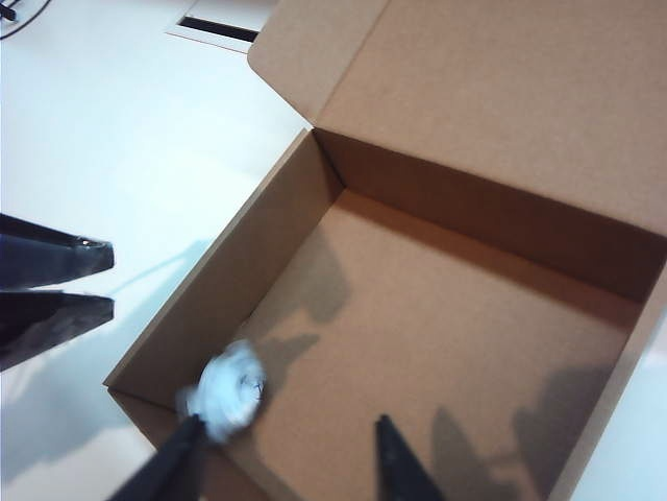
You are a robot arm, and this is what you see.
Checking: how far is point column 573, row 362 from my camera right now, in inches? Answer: 9.0 in.
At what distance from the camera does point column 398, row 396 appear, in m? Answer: 0.254 m.
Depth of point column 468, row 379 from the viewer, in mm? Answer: 244 mm.
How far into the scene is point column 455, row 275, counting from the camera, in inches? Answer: 10.8 in.
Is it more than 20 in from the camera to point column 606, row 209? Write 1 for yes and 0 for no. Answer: 0
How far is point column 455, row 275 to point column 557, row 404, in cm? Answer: 8.4 cm.
